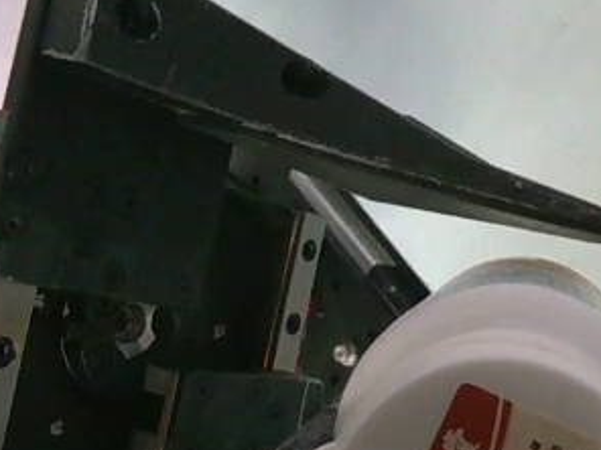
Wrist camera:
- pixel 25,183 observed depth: 17 cm.
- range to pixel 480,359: 10 cm.
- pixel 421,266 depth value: 51 cm.
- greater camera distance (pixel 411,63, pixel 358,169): Pixel 411,63.
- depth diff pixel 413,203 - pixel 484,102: -28 cm.
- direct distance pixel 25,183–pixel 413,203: 8 cm.
